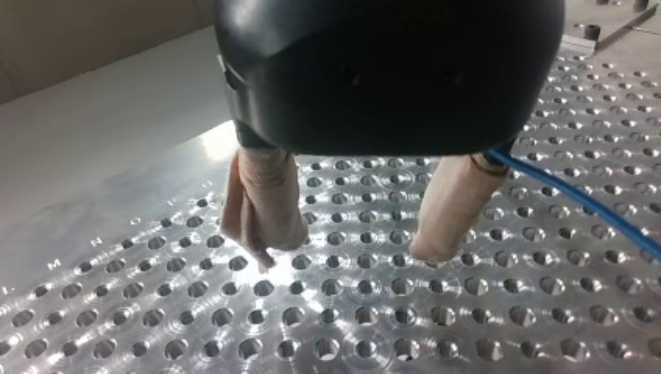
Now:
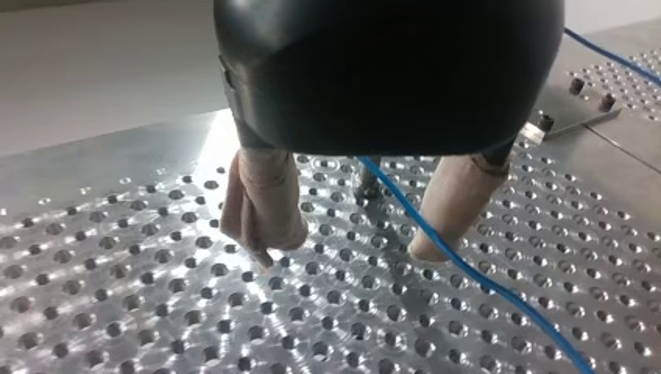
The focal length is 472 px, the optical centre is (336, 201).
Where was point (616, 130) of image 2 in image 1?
[660, 24]
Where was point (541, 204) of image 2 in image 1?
[624, 104]
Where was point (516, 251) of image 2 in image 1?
[622, 150]
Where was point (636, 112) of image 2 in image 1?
out of view
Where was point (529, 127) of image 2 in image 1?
[576, 41]
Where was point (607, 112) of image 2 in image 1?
[644, 11]
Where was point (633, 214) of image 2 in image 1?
out of view
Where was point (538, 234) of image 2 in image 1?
[636, 130]
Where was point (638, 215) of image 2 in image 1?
out of view
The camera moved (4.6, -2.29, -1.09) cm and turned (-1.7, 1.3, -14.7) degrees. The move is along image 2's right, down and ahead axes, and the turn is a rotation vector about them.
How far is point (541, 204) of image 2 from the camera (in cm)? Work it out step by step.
Match in image 1: (624, 104)
Lens distortion: small
Without the rotation = (624, 104) rotated by (1.7, -1.3, 14.7) degrees = (627, 165)
Disparity in x = 627 - 541 = 86 px
Pixels from centre = 627 - 336 = 291 px
Depth = (focal length * move right - pixels from centre * move ahead) / disparity = (472 * 4.6 - 291 * (-1.09)) / 86 = (2171.2 - (-317.19)) / 86 = 2488.39 / 86 = 28.9 cm
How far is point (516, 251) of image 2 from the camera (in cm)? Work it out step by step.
Match in image 1: (622, 150)
Lens distortion: small
Without the rotation = (622, 150) rotated by (1.7, -1.3, 14.7) degrees = (613, 209)
Disparity in x = 613 - 516 = 97 px
Pixels from centre = 613 - 336 = 277 px
Depth = (focal length * move right - pixels from centre * move ahead) / disparity = (472 * 4.6 - 277 * (-1.09)) / 97 = (2171.2 - (-301.93)) / 97 = 2473.13 / 97 = 25.5 cm
